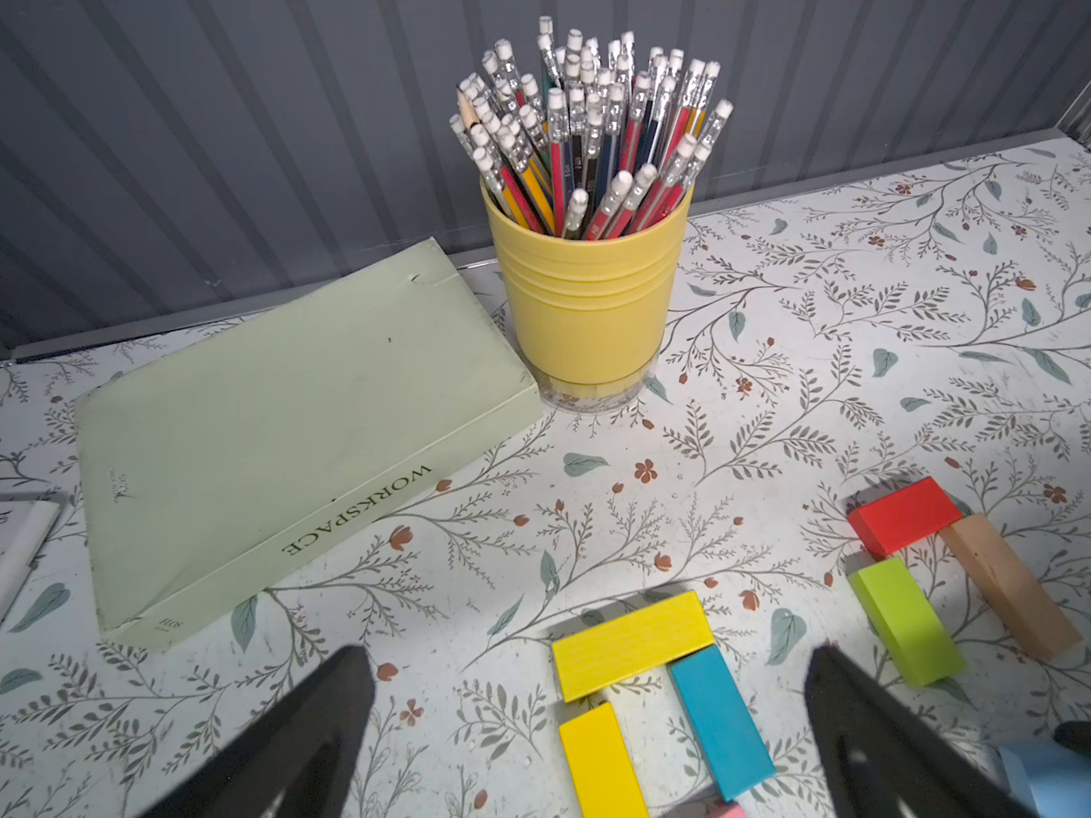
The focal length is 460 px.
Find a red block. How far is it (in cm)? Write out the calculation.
Position in the image: (902, 518)
Opposite edges: (859, 538), (947, 495)
Size in the image = sqrt((947 - 859)^2 + (538 - 495)^2) = 98 px
Actual size ≈ 6.5 cm
Depth = focal length * actual size / size in the image = 460 * 6.5 / 98 = 30.5 cm
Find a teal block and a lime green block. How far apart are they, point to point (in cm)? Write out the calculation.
Teal block: pixel (738, 756), depth ≈ 23.2 cm
Lime green block: pixel (924, 654), depth ≈ 25.3 cm
Gap across the image ≈ 11.6 cm
Depth gap = 25.3 - 23.2 = 2.1 cm
Straight-line distance = sqrt(gap across the image^2 + depth gap^2) = sqrt(11.6^2 + 2.1^2) = 11.8 cm
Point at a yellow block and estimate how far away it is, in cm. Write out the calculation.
Position in the image: (620, 649)
Opposite edges: (558, 673), (705, 616)
Size in the image = sqrt((705 - 558)^2 + (673 - 616)^2) = 158 px
Actual size ≈ 8.8 cm
Depth = focal length * actual size / size in the image = 460 * 8.8 / 158 = 25.6 cm
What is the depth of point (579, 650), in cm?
25.8
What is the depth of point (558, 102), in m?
0.204
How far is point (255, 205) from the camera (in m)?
0.395
